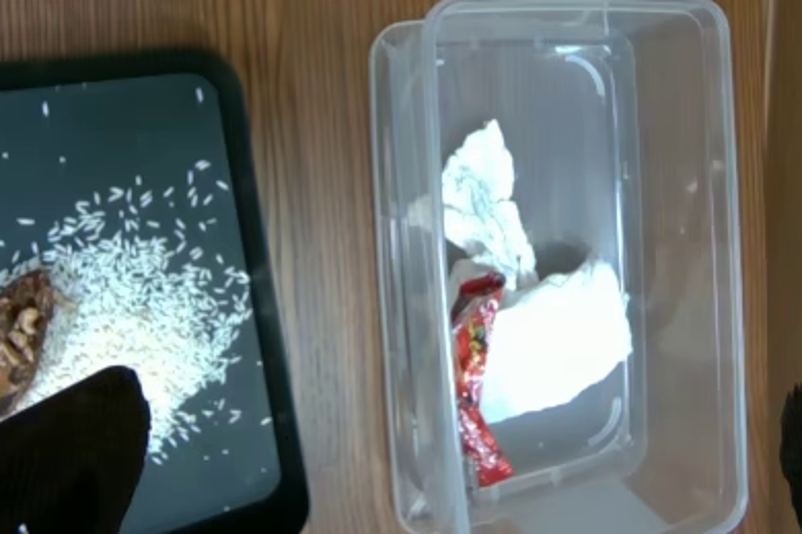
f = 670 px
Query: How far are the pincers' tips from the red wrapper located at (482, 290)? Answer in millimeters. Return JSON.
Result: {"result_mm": 288}
